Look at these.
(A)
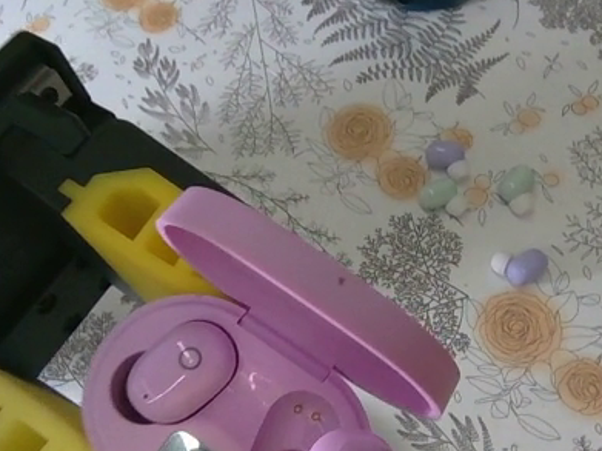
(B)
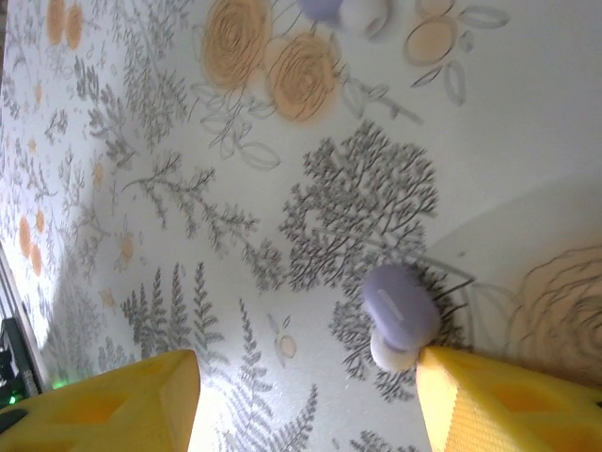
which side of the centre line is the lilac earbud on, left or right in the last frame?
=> Right
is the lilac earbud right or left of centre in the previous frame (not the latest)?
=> Left
